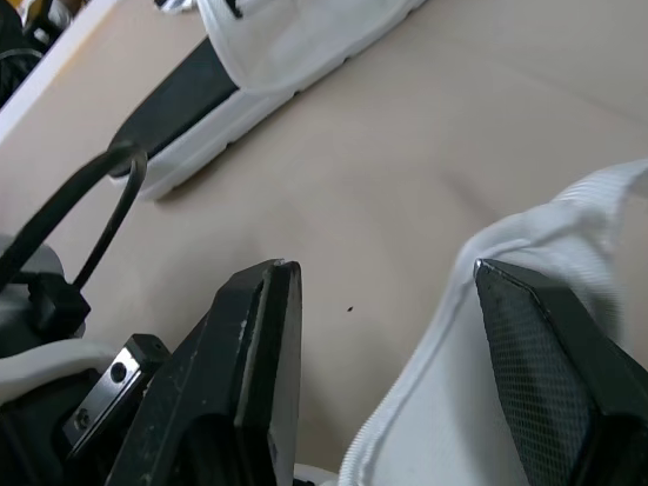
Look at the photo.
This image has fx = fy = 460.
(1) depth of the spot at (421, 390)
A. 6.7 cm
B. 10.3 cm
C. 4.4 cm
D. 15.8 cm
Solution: B
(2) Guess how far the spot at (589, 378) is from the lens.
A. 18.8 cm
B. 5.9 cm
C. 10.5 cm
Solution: B
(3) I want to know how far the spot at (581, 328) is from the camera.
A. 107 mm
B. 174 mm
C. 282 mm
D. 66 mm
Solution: D
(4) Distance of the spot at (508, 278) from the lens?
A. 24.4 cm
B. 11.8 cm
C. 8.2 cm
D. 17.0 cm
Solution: C
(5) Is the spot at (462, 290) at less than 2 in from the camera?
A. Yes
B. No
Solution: B
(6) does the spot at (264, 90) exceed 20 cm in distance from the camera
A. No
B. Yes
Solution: B
